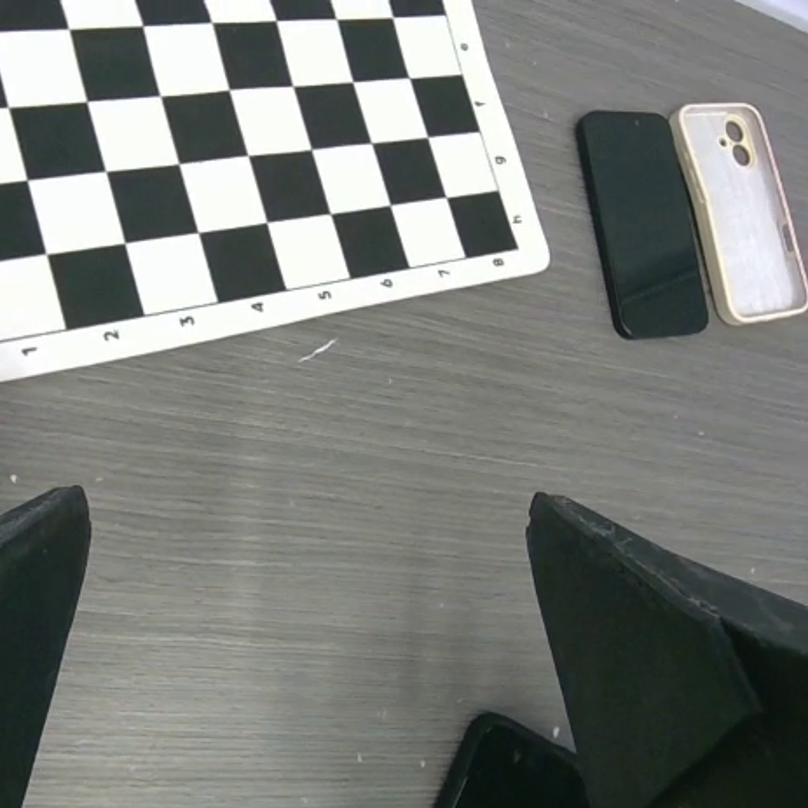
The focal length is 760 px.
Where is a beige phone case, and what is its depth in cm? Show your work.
Position in the image: (747, 239)
Endpoints: (711, 104), (768, 321)
Size in pixels = √((768 - 711)² + (321 - 104)²) = 224 px
Real size ≈ 15.4 cm
Depth = focal length · real size / size in pixels = 760 · 15.4 / 224 = 52.2 cm
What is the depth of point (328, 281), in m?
0.399
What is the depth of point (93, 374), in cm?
35.2
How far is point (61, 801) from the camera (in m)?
0.319
